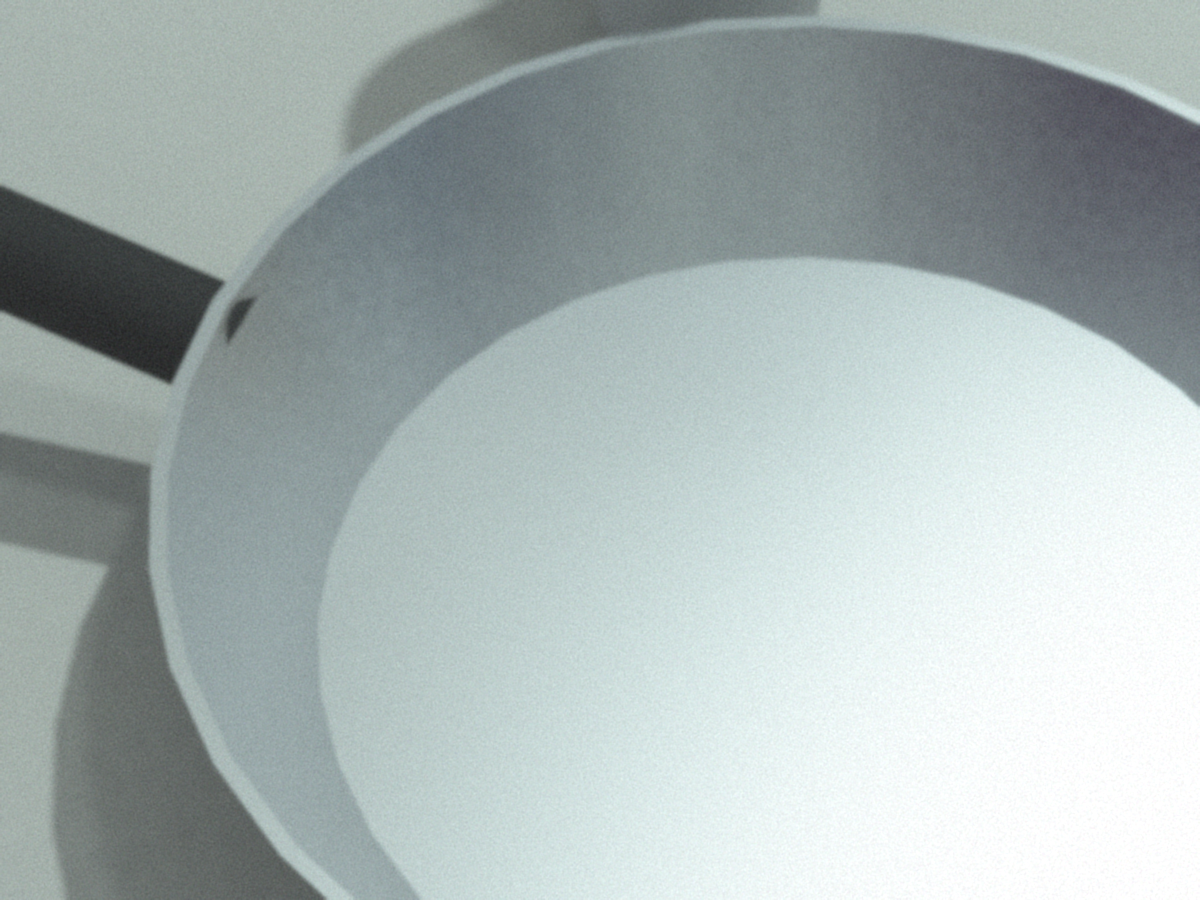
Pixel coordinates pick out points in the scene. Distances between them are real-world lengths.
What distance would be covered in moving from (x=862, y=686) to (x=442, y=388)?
0.10m

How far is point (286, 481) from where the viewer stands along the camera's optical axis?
588mm

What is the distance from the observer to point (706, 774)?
566mm

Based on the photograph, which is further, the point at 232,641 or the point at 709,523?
the point at 709,523

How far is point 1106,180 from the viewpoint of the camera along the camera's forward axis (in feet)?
2.06

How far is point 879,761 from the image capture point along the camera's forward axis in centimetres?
56.8

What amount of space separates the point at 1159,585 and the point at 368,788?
0.15 meters

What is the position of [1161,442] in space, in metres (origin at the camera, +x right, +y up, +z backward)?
(0.108, 0.001, -0.617)

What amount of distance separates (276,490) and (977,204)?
0.15 m

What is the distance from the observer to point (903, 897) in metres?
0.55

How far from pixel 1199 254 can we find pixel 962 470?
0.06m

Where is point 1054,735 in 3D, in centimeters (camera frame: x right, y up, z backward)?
(8.1, -5.1, -57.3)

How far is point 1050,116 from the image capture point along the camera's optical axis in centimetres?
62.8

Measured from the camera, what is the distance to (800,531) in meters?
0.60

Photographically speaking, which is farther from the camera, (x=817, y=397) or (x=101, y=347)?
(x=817, y=397)

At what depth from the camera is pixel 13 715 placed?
0.58 metres

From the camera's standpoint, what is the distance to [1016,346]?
0.63 m

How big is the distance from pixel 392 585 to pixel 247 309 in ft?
0.19

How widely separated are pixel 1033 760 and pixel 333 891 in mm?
138

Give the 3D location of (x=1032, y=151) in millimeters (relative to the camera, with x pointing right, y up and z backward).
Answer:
(85, 59, -631)

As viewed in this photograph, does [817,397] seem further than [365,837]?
Yes
